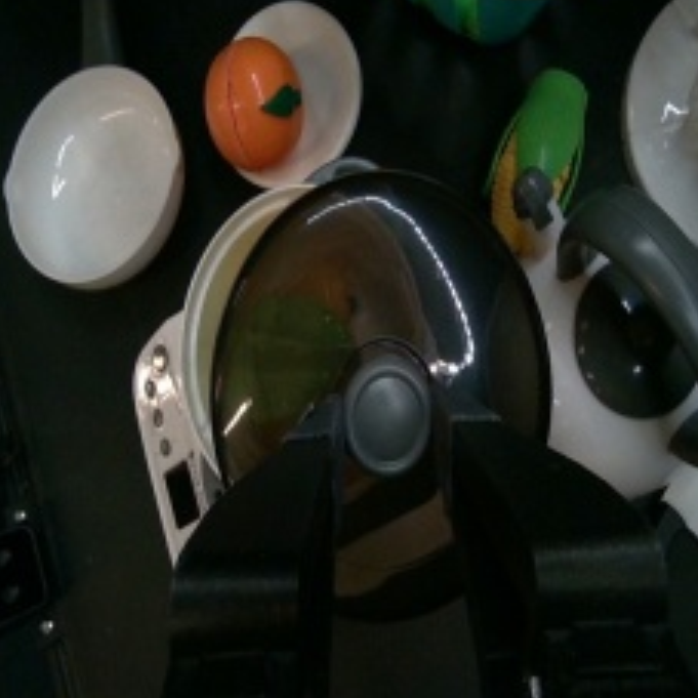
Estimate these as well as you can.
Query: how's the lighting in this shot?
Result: it's pretty dim, with some bright reflections on the shiny lid and dishes.
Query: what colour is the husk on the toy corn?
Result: green
Query: Pixel <75, 93> and pixel <573, 118>: which is further from the camera?
Result: pixel <75, 93>
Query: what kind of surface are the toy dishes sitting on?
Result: a dark, blackish surface
Query: How far back from the lens is the fruit seen at <253, 103>, in inches?
Result: around 10.2 inches
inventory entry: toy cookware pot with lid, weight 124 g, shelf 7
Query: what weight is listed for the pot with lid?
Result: 124 g
Query: Of pixel <275, 508> and pixel <35, 182>, which is a longer way from the camera?
Result: pixel <35, 182>
Query: Estimate the distance that separates the white bowl seen at <93, 173> and the fruit seen at <253, 103>. Use inches.
Result: around 5.6 inches
